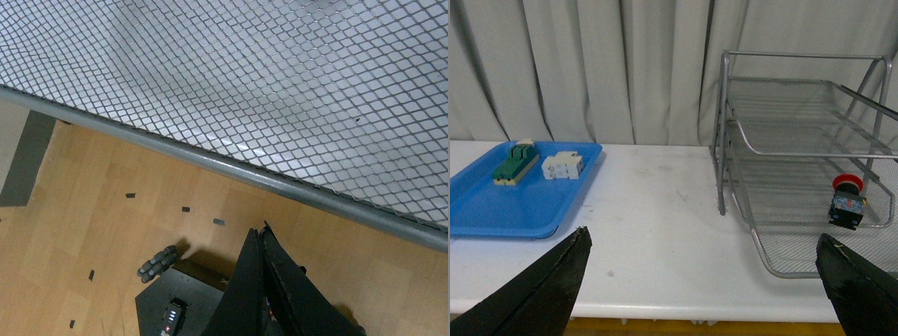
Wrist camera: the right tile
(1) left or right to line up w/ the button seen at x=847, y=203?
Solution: right
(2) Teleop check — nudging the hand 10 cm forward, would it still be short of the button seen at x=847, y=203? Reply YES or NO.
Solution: YES
